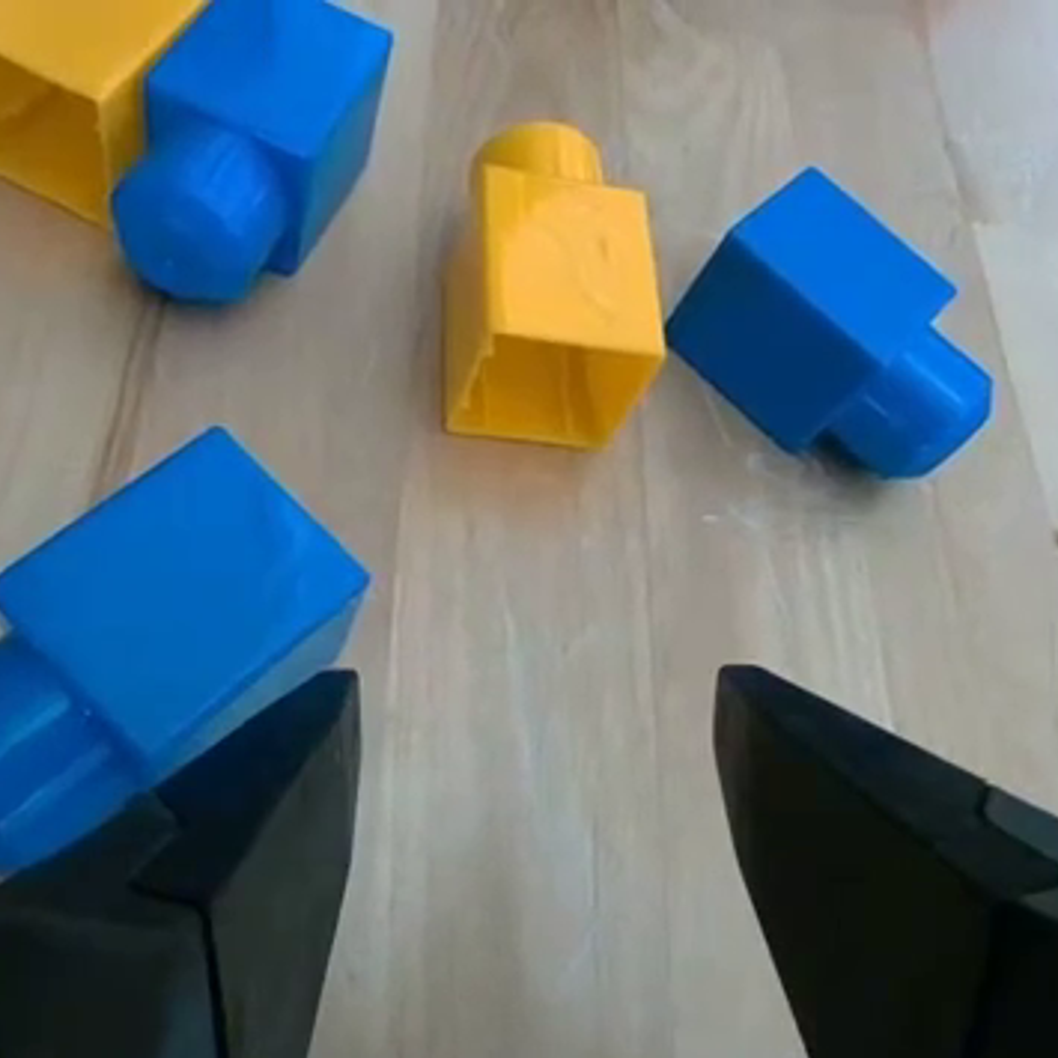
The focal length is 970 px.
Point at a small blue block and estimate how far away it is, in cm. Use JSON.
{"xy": [803, 329], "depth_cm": 17.7}
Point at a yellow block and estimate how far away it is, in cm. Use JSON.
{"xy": [570, 385], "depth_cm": 18.0}
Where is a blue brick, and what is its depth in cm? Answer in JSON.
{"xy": [266, 78], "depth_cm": 16.4}
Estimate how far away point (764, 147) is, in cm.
23.9
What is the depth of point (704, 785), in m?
0.160
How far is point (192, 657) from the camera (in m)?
0.119
